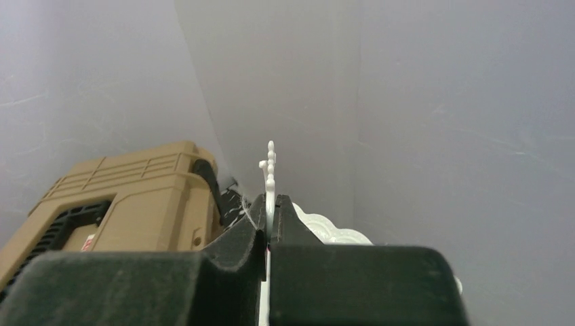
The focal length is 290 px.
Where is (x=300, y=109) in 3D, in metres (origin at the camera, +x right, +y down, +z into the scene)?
(0.019, -0.082, 0.430)

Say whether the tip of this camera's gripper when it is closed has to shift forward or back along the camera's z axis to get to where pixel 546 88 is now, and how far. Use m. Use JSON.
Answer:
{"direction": "forward", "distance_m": 0.055}

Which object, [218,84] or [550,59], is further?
[218,84]

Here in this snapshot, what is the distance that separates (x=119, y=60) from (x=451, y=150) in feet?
1.815

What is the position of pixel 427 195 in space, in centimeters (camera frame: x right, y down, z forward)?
(15.4, 3.3, 32.3)

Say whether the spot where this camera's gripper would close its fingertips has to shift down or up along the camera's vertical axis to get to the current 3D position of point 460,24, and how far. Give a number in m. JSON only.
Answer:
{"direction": "up", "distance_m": 0.129}

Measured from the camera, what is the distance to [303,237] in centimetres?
8.8

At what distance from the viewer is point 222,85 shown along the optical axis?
0.570 m

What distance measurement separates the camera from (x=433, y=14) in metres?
0.242

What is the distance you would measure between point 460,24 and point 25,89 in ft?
1.965

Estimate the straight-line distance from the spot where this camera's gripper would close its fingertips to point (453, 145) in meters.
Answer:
0.210

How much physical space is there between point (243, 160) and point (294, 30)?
35.4 cm

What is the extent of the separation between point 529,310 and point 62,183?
601 millimetres

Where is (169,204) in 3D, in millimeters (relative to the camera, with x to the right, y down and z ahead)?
(-143, 47, 355)

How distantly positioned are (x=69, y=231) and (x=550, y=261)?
50.8 cm

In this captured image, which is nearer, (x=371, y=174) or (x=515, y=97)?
(x=515, y=97)

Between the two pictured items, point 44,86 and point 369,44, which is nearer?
point 369,44

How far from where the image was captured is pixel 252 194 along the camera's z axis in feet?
2.312

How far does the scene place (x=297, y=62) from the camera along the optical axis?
39.2 cm

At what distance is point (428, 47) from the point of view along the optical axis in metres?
0.256

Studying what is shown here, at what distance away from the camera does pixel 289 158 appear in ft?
1.684

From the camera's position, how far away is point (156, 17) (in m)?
0.542

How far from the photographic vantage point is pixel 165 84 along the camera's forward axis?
594 millimetres

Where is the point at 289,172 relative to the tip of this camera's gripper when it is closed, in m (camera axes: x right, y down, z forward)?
(0.011, -0.005, 0.386)

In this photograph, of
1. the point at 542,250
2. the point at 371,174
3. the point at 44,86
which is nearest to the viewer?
the point at 542,250

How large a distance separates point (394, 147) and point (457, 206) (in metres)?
0.088

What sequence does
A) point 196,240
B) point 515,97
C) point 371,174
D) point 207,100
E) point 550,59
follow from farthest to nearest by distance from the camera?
point 207,100, point 371,174, point 196,240, point 515,97, point 550,59
